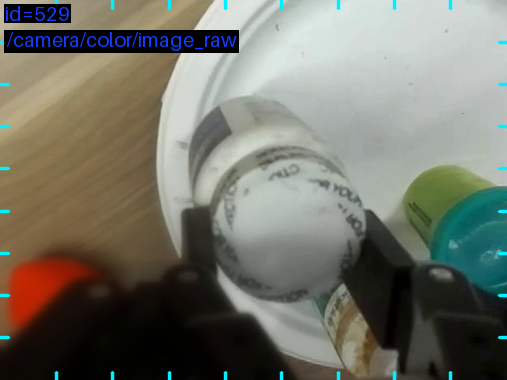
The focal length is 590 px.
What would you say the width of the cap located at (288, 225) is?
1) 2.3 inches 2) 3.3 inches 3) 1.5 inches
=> 3)
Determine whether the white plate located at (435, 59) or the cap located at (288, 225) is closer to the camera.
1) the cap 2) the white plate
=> 1)
